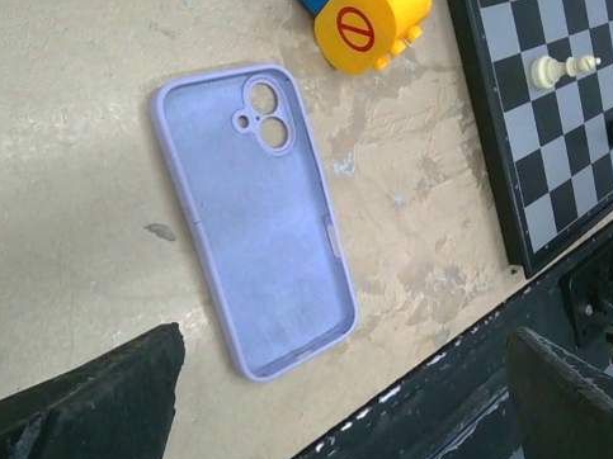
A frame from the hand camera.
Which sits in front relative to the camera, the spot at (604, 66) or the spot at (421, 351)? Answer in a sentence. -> Comparing the spot at (604, 66) with the spot at (421, 351), the nearer to the camera is the spot at (421, 351).
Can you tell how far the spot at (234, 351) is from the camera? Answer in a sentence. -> The z-distance from the camera to the spot at (234, 351) is 274mm.
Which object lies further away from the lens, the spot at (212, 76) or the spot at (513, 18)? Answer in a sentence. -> Of the spot at (212, 76) and the spot at (513, 18), the one with the larger depth is the spot at (513, 18).
